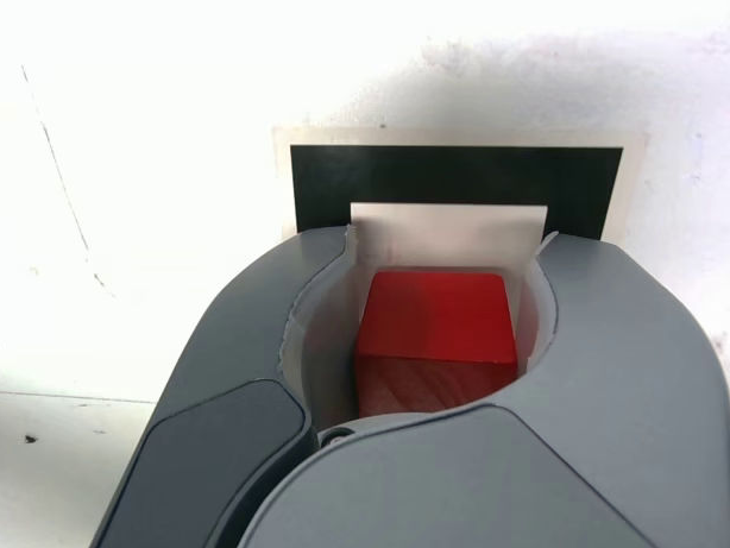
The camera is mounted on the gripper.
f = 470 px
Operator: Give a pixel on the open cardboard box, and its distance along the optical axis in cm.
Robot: no open cardboard box in view
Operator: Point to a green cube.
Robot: can't see any green cube
